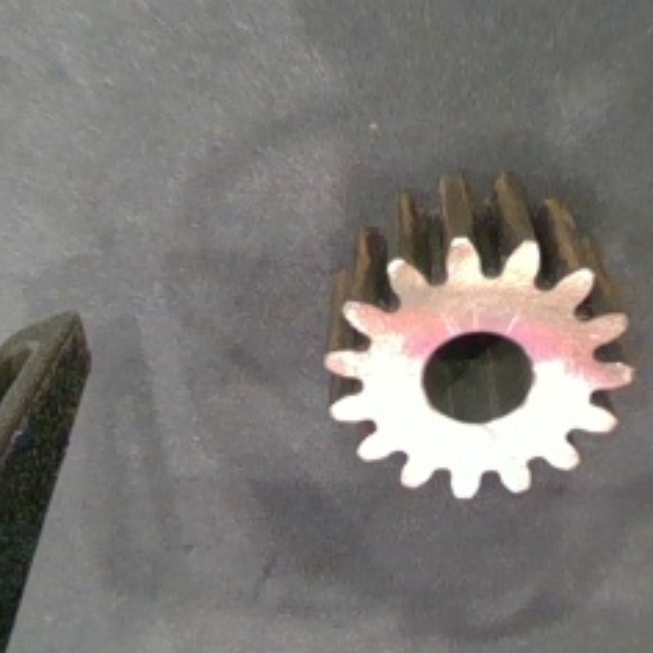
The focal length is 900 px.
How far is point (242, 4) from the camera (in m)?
0.121
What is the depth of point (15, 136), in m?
0.131
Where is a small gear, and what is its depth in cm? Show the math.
Location: (477, 322)
Edges: (326, 351), (626, 319)
Size in pixels = sqrt((626 - 326)**2 + (351 - 319)**2) = 302 px
Physical size ~ 4.0 cm
Distance = focal length * physical size / size in pixels = 900 * 4.0 / 302 = 11.9 cm
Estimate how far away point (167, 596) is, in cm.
18.3
